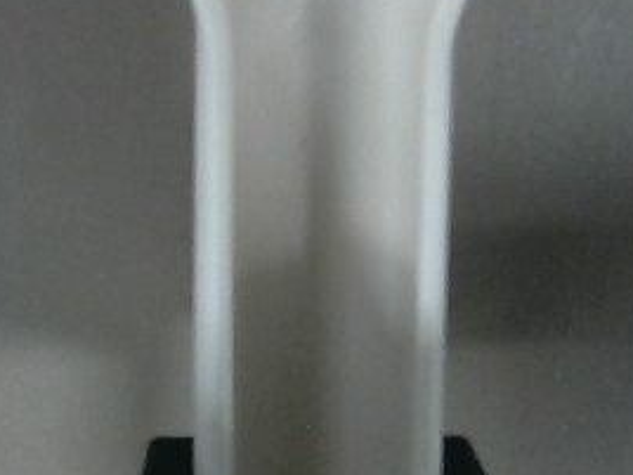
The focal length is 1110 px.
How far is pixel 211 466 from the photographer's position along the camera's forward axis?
140mm

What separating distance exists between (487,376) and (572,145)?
0.150 feet

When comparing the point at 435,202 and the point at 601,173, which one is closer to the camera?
the point at 435,202

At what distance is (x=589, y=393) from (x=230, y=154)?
102mm

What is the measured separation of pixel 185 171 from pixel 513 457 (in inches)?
3.29

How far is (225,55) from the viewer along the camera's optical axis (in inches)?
5.60

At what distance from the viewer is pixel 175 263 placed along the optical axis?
200 mm

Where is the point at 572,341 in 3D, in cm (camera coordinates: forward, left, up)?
(21.0, -4.8, -2.0)

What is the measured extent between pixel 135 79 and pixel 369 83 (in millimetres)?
60

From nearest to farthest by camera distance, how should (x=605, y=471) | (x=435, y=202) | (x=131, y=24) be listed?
(x=435, y=202) < (x=131, y=24) < (x=605, y=471)

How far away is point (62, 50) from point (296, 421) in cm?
8.2

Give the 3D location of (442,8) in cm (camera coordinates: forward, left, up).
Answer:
(14.5, -1.6, 2.9)

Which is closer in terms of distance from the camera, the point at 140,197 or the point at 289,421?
the point at 289,421

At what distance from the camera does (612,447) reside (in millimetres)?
216

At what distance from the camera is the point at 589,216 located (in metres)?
0.20

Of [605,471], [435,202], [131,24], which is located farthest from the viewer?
[605,471]

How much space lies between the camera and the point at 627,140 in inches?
7.96

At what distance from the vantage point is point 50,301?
0.20 m

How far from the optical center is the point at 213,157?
143 mm

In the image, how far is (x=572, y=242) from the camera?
0.675 feet

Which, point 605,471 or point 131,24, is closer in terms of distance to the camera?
point 131,24

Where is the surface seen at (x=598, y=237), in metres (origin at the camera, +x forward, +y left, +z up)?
(0.206, -0.051, 0.000)
